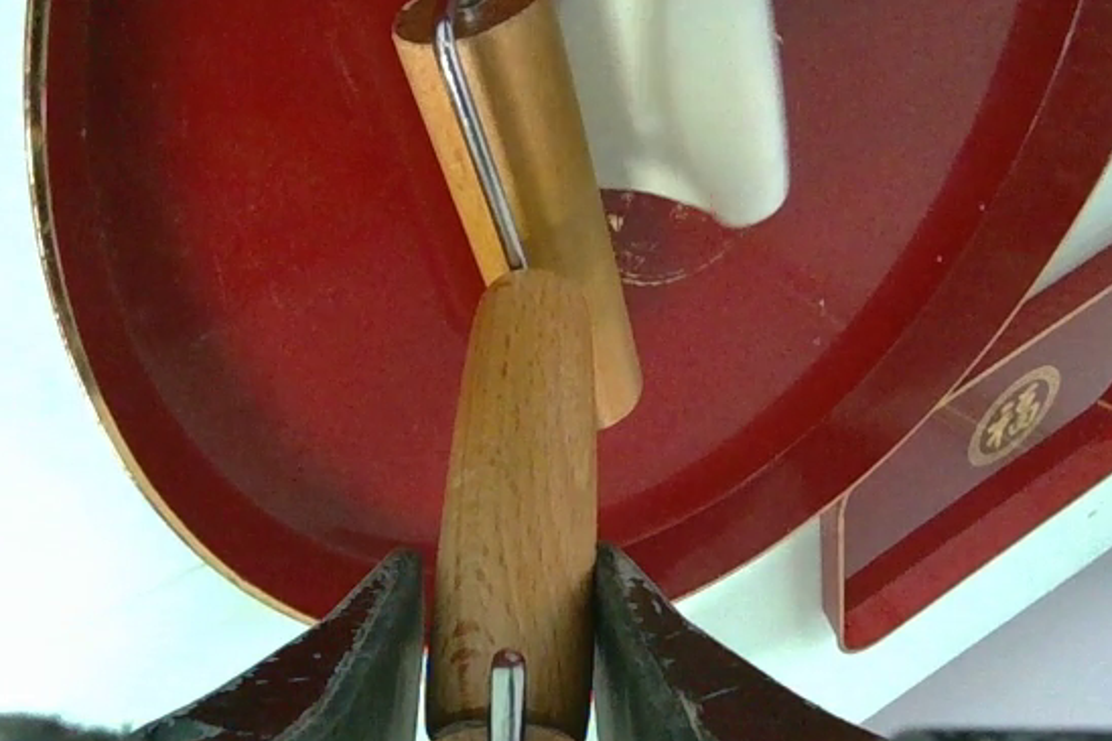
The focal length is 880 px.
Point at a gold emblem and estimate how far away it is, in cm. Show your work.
Pixel: (1015, 413)
Edges: (975, 463), (1053, 367)
Size in pixels = √((1053 - 975)² + (463 - 367)²) = 124 px
Physical size ≈ 5.4 cm
Distance = focal length · physical size / size in pixels = 880 · 5.4 / 124 = 38.3 cm
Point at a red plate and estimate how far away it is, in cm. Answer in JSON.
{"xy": [262, 266], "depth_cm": 18.4}
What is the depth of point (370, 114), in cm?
17.6
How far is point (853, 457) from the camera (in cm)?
31.3
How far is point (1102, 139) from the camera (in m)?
0.26
